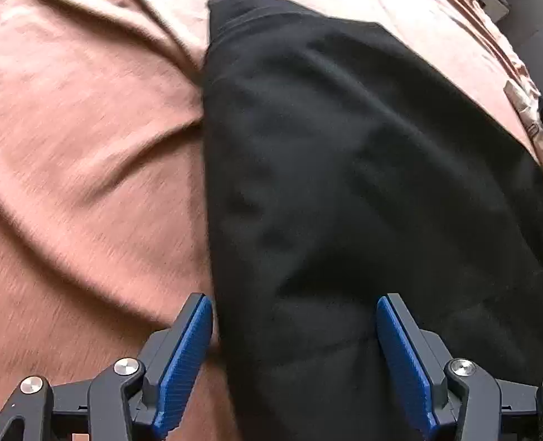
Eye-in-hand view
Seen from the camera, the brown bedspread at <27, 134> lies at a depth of 14.2 centimetres.
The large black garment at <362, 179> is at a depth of 13.4 centimetres.
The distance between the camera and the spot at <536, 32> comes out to 103.9 centimetres.
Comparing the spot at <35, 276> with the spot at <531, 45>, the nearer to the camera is the spot at <35, 276>.
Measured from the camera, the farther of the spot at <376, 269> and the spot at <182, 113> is the spot at <182, 113>.
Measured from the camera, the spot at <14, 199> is 12.7 centimetres away.
